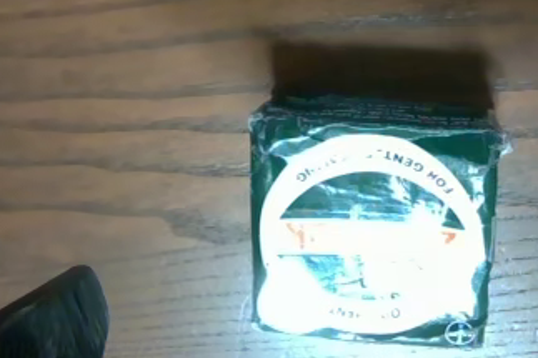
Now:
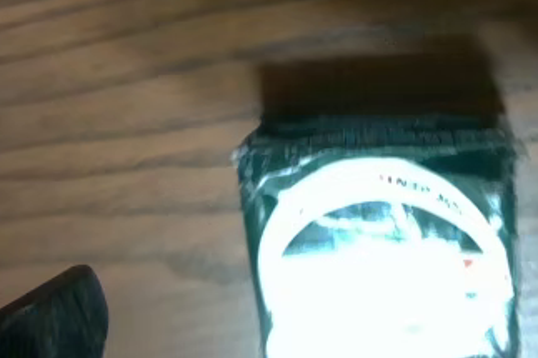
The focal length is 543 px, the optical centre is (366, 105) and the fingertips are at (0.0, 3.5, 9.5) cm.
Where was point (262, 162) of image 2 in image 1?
[275, 128]
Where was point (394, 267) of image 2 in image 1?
[383, 235]
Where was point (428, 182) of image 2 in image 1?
[422, 159]
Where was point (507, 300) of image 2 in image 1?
[480, 274]
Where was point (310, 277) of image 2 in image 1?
[306, 238]
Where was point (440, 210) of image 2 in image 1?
[429, 186]
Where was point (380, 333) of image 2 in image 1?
[364, 294]
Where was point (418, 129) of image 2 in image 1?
[417, 112]
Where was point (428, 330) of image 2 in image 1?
[408, 294]
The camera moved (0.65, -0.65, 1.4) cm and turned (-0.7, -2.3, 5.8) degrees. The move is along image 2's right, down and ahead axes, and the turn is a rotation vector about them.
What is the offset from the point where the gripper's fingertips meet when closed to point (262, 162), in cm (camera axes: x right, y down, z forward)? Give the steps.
Same point in image 1: (275, 128)
Lens distortion: small
Without the rotation = (275, 128) rotated by (0.7, 2.3, -5.8) degrees = (300, 129)
Disparity in x = 300 - 262 = 38 px
Pixels from centre = 300 - 366 = -66 px
Depth = (focal length * move right - pixels from centre * move ahead) / disparity = (543 * 0.65 - (-66) * 1.4) / 38 = (352.95 - (-92.4)) / 38 = 445.35 / 38 = 11.7 cm
Right of the camera = (x - centre x) * depth / focal length = (262 - 366) * 11.7 / 543 = -2.2 cm
Down from the camera = (y - centre y) * depth / focal length = (162 - 105) * 11.7 / 543 = 1.2 cm
Offset = (right, down, depth) - fingertips = (-2.2, 1.2, 11.7) - (0.0, 3.5, 9.5) = (-2.2, -2.3, 2.2) cm
Is that point where the fingertips would close? no
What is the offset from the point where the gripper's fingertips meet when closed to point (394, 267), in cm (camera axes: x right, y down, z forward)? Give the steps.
Same point in image 1: (383, 235)
Lens distortion: small
Without the rotation = (383, 235) rotated by (0.7, 2.3, -5.8) degrees = (417, 225)
Disparity in y = 225 - 267 = -42 px
Pixels from centre = 225 - 105 = 120 px
Depth = (focal length * move down - pixels from centre * move ahead) / disparity = (543 * (-0.65) - 120 * 1.4) / (-42) = (-352.95 - 168) / (-42) = -520.95 / (-42) = 12.4 cm
Right of the camera = (x - centre x) * depth / focal length = (394 - 366) * 12.4 / 543 = 0.6 cm
Down from the camera = (y - centre y) * depth / focal length = (267 - 105) * 12.4 / 543 = 3.7 cm
Offset = (right, down, depth) - fingertips = (0.6, 3.7, 12.4) - (0.0, 3.5, 9.5) = (0.6, 0.2, 2.9) cm
Is that point where the fingertips would close? no
